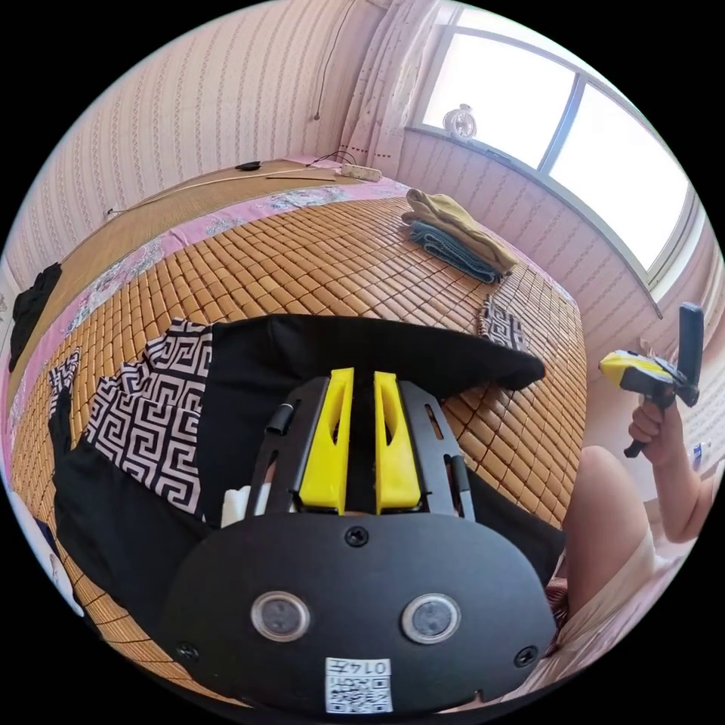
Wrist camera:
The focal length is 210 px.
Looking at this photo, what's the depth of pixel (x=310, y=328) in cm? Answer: 22.7 centimeters.
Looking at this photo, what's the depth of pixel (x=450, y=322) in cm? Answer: 31.9 centimeters.
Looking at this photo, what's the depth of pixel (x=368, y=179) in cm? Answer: 72.5 centimeters.
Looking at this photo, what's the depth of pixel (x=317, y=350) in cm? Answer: 22.4 centimeters.
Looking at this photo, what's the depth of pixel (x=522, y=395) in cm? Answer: 27.4 centimeters.
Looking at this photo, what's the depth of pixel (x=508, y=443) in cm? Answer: 22.8 centimeters.
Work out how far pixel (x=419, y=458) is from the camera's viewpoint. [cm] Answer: 7.3 centimeters.
